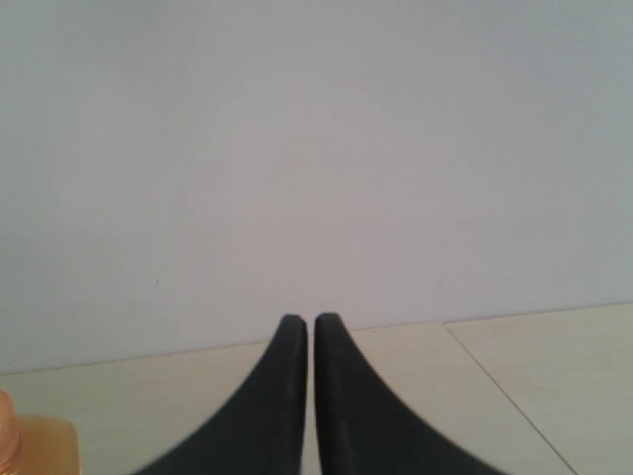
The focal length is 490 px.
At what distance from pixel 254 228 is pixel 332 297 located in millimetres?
145

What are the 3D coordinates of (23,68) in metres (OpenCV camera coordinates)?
(-0.258, -0.132, 0.435)

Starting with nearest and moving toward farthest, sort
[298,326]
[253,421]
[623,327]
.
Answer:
[253,421] → [298,326] → [623,327]

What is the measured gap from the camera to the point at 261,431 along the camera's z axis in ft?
0.229

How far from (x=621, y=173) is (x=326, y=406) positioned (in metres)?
0.708

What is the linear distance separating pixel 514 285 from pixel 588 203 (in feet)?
0.482

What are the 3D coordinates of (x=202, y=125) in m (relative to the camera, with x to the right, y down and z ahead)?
(-0.114, -0.093, 0.494)

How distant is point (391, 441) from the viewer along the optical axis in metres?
0.067

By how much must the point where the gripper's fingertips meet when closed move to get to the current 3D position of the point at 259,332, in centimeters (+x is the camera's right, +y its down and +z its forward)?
(-6.9, 11.2, 49.3)

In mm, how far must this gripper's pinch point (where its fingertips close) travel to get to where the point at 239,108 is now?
410

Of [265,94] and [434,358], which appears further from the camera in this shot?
[434,358]

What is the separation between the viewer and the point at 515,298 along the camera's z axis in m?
0.700

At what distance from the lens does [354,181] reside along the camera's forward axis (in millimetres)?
563

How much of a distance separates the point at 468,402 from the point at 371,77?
0.376m

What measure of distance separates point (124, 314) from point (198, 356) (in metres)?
0.106

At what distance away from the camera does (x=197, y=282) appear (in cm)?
56.3

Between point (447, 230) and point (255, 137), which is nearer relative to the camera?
point (255, 137)

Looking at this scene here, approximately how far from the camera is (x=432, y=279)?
651mm

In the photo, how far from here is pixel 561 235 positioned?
0.672 metres

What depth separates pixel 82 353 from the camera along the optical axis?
1.843 ft

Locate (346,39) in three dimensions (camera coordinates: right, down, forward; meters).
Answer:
(0.032, -0.181, 0.497)

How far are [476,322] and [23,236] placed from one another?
57.5 centimetres

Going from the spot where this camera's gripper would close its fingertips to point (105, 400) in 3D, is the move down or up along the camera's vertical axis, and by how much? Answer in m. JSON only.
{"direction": "down", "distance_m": 0.164}

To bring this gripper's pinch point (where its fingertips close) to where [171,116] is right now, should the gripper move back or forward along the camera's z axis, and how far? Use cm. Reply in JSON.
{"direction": "forward", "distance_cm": 36.3}

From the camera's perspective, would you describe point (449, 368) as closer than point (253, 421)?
No

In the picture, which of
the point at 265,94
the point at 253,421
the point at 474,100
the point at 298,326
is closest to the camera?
the point at 253,421

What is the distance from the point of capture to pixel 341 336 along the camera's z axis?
0.338 feet
